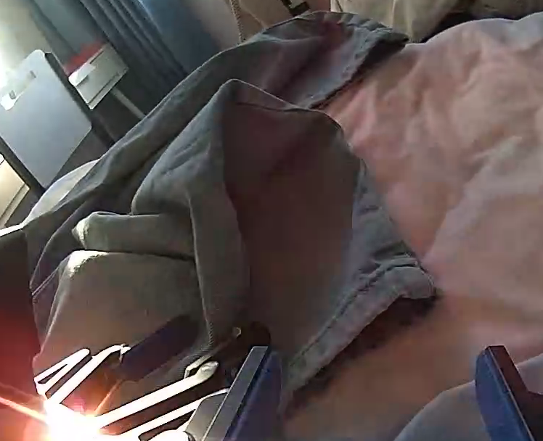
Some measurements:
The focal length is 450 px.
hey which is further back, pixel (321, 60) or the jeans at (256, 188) Pixel (321, 60)
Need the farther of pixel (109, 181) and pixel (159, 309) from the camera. Pixel (109, 181)
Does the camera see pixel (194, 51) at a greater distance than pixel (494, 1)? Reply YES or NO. YES
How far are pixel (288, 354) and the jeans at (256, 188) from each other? 0.11m
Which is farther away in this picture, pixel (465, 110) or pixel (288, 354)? Pixel (465, 110)
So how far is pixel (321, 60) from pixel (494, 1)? 0.43m
